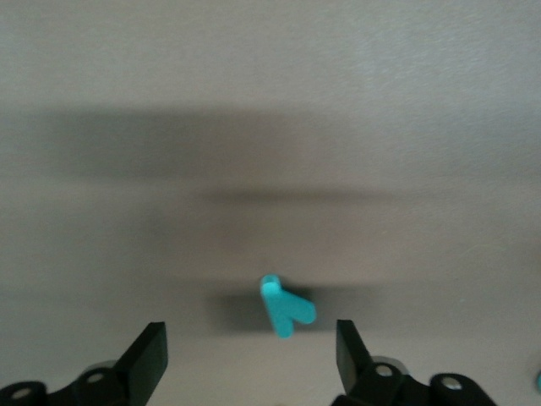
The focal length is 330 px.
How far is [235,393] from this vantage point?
0.193 metres

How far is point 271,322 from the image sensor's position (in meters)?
0.177

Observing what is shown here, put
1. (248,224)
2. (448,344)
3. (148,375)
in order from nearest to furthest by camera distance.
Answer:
(148,375) < (248,224) < (448,344)

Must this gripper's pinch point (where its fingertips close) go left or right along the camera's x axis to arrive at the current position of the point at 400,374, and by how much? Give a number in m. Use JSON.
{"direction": "right", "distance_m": 0.051}

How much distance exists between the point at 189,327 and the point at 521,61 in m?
0.200

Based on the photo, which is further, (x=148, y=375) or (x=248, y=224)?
(x=248, y=224)

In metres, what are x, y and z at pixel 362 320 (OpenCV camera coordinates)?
(0.048, 0.062, 0.176)

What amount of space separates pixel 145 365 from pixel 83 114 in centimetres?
11.0

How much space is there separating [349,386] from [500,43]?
0.491ft

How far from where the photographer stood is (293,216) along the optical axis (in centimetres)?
15.8

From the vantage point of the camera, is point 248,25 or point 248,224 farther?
point 248,224

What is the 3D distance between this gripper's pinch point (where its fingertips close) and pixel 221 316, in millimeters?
21

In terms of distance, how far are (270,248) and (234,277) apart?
0.025m

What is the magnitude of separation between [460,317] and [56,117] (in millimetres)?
223

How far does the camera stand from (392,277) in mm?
168

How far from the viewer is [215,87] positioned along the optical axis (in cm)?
14.0

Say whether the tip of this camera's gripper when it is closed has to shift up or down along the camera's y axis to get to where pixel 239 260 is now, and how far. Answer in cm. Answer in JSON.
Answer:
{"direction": "up", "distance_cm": 3.5}

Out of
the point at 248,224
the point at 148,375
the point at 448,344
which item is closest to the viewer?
the point at 148,375

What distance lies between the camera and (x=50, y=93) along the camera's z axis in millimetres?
141

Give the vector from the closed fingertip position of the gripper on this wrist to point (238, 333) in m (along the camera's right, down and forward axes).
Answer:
(-0.009, 0.008, 0.015)

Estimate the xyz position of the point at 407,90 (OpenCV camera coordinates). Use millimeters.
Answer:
(58, -50, 140)

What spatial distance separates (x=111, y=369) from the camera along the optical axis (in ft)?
0.373

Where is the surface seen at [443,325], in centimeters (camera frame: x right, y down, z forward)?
(9.2, 6.4, 17.7)

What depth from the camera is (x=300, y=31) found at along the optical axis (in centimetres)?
13.3

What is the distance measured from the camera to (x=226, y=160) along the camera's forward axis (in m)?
0.150

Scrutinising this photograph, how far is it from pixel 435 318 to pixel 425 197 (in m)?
0.070

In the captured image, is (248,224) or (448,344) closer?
(248,224)
